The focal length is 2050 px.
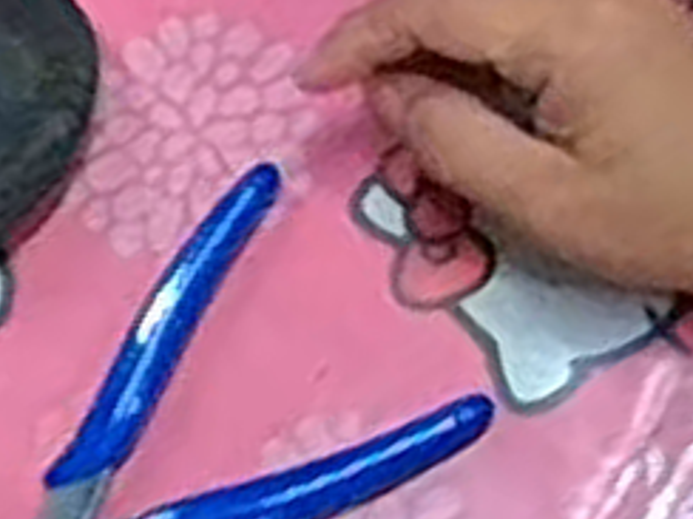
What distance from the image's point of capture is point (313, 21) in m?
0.532

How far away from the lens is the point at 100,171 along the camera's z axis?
526mm

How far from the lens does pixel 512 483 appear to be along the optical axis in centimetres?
49.4

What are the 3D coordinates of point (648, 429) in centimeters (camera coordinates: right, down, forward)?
(7.3, 4.1, 49.6)

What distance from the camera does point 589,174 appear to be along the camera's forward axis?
1.487 feet

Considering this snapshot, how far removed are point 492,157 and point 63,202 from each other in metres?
0.121

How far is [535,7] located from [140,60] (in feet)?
0.429

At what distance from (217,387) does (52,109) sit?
84 millimetres

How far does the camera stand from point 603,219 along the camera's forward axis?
1.495 ft

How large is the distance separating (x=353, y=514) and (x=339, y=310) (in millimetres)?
50

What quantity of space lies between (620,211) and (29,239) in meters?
0.156

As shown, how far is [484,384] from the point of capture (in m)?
0.500

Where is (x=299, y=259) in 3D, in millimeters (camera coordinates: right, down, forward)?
(-12, 0, 513)

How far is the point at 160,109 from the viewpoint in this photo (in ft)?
1.737

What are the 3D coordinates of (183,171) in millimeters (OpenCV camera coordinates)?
(-42, -23, 524)

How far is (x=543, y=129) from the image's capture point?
46.1cm

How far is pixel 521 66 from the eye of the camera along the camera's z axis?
45.2 centimetres
